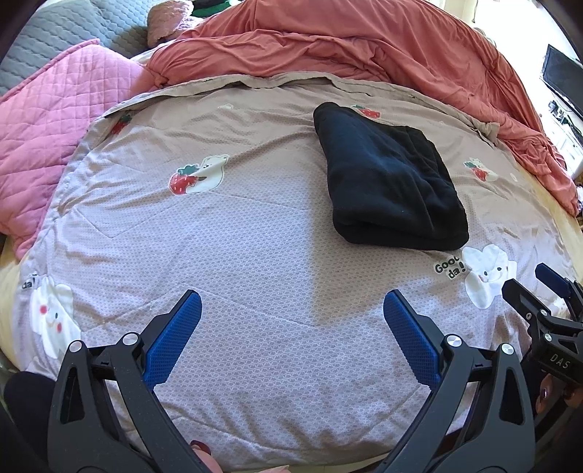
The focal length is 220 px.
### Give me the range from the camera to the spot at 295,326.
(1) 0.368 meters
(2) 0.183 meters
2

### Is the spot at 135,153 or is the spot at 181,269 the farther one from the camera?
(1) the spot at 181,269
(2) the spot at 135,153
2

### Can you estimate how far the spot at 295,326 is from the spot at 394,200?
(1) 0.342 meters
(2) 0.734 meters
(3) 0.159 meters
3

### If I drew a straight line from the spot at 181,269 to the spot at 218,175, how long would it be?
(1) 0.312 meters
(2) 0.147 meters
2

